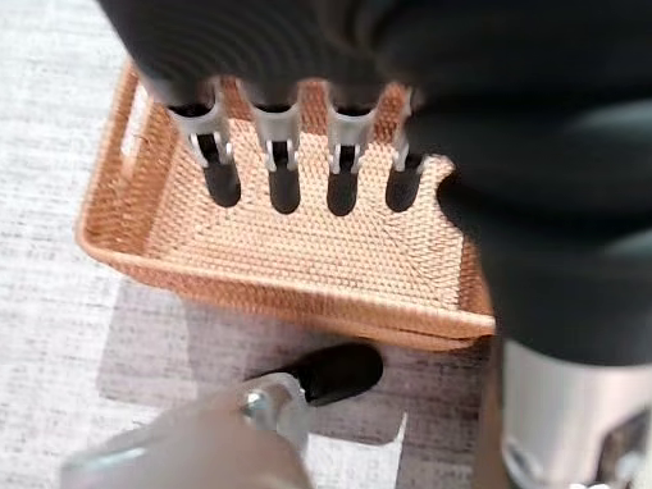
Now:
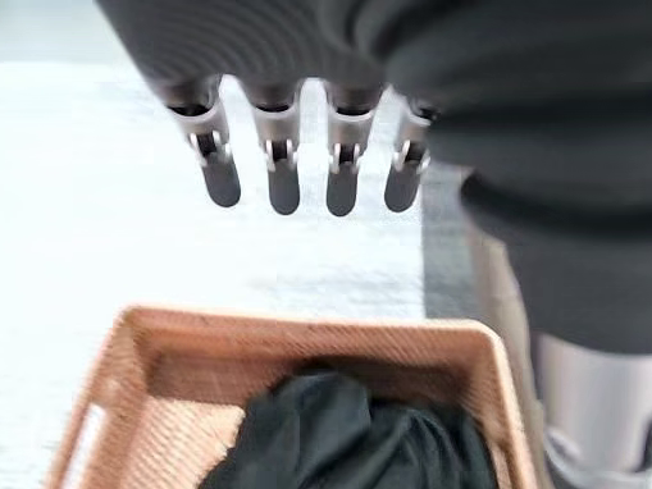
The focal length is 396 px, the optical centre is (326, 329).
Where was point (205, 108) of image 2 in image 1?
on the gripper
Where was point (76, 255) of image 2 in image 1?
out of view
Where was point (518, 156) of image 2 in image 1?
on the gripper
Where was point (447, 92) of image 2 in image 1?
on the gripper
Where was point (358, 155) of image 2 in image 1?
on the gripper
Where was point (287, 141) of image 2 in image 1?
on the gripper
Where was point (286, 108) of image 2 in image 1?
on the gripper
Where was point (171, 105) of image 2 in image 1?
on the gripper
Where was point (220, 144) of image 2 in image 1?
on the gripper
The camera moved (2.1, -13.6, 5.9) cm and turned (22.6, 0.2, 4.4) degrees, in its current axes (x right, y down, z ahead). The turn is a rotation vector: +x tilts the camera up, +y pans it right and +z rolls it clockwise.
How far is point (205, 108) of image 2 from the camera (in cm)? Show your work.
Same point in image 1: it moves with the camera, so can't triangulate
Depth ≈ 10.1 cm
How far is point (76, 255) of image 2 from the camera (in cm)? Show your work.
Same point in image 1: out of view, so can't triangulate
Depth ≈ 62.5 cm
